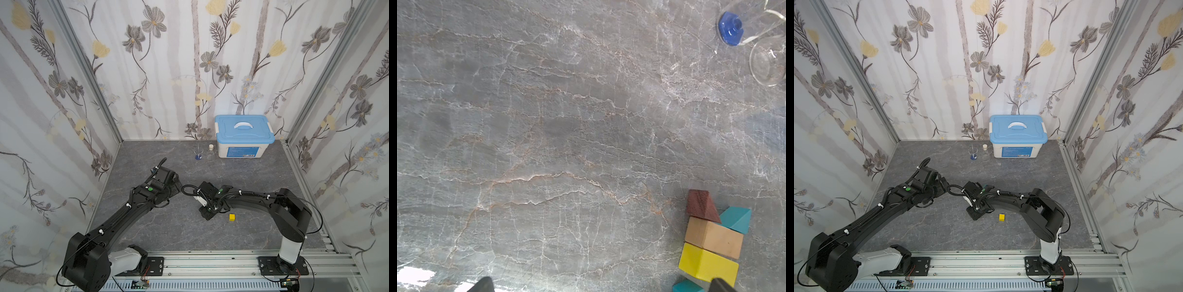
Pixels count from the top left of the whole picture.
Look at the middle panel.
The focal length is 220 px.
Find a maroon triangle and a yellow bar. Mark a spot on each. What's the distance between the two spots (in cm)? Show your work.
Maroon triangle: at (700, 205), depth: about 25.0 cm
Yellow bar: at (705, 267), depth: about 24.0 cm
Difference in the image plane: about 6.2 cm
Depth difference = 25.0 - 24.0 = 1.0 cm
Total distance = sqrt(difference in the image plane^2 + depth difference^2) = sqrt(6.2^2 + 1.0^2) = 6.3 cm
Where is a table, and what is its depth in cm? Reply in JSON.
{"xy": [517, 106], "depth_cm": 20.2}
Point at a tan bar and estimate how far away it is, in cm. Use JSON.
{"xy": [715, 238], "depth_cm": 24.6}
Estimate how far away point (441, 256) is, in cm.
17.8
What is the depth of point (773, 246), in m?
0.33
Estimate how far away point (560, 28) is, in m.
0.22
